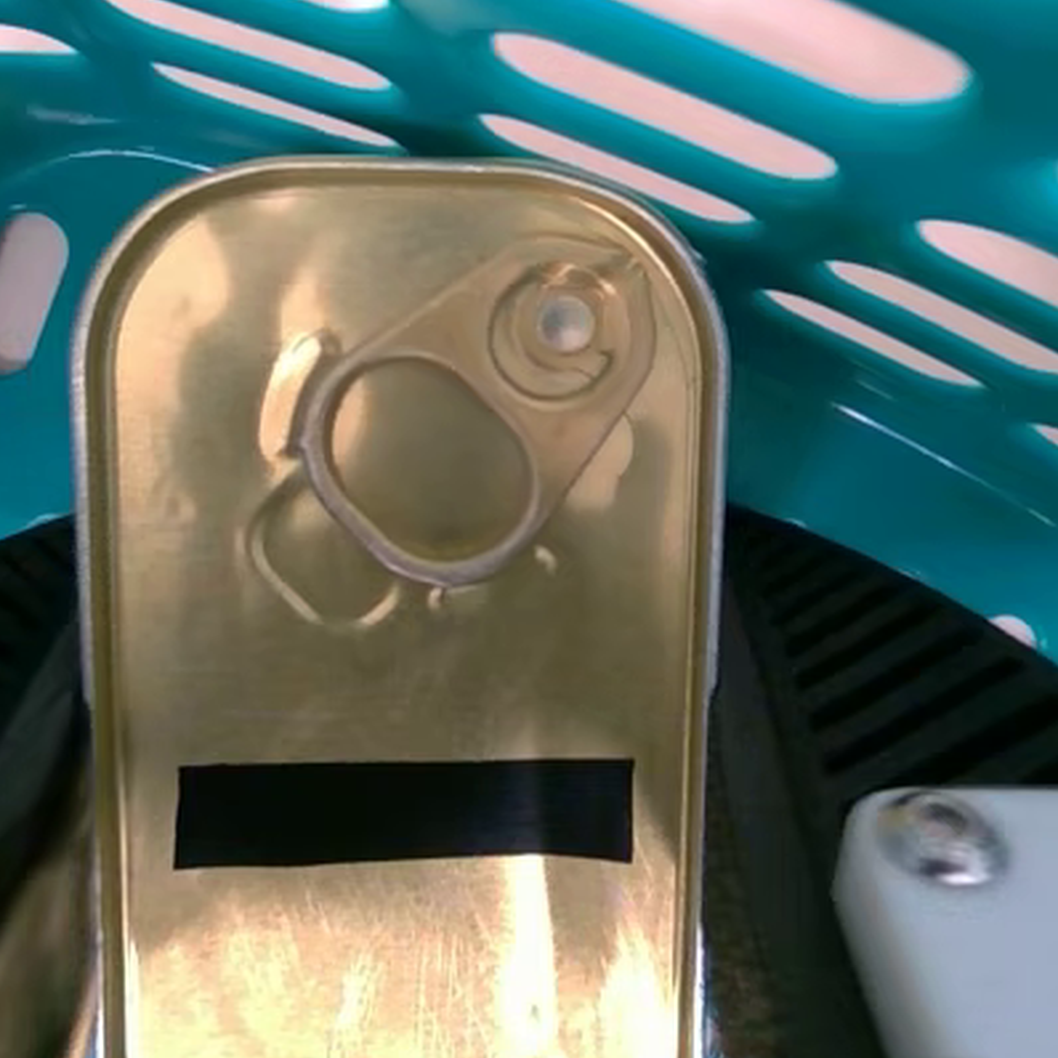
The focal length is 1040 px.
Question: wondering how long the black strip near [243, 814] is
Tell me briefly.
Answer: Probably 41 millimetres.

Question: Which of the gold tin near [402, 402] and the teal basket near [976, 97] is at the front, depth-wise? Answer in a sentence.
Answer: The closer one is the teal basket.

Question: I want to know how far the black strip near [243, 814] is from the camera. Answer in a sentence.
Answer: The camera is 93 millimetres from the black strip near [243, 814].

